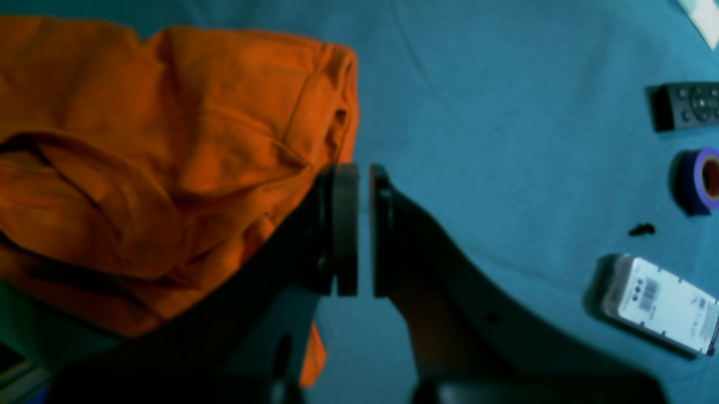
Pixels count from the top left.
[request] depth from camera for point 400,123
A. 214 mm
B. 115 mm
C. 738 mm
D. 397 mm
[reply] A
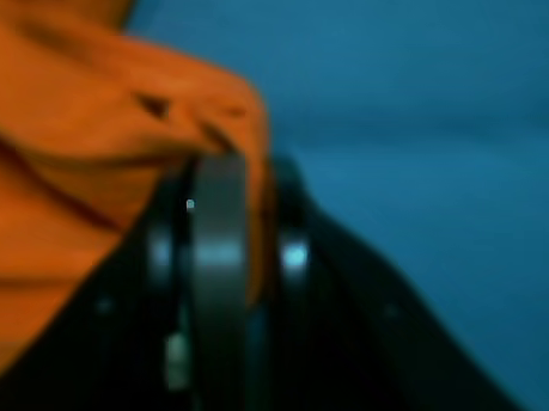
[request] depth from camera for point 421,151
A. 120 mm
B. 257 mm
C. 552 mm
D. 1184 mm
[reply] A
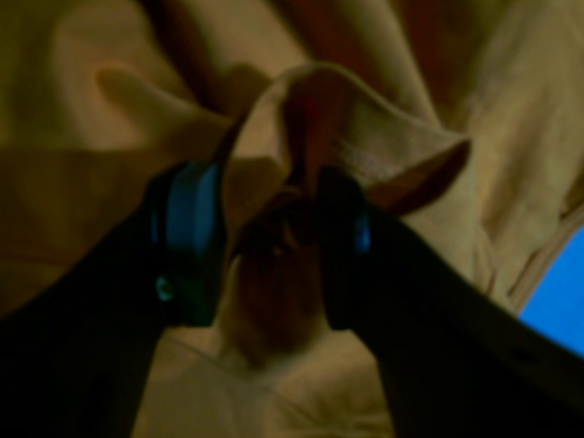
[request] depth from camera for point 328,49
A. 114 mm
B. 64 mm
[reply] A
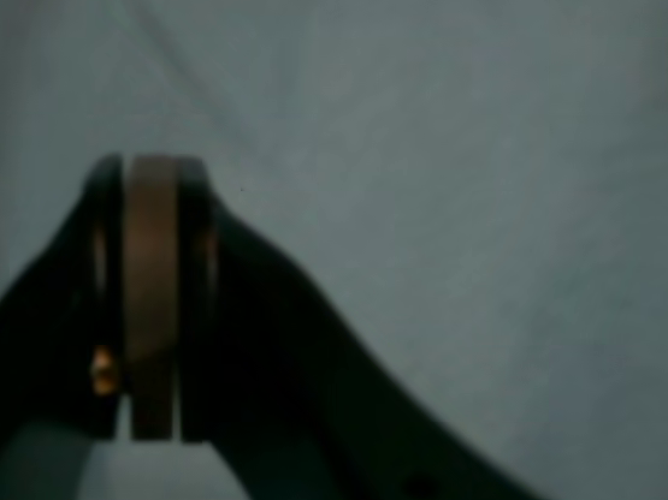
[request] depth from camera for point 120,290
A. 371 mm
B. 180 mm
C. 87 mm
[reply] C
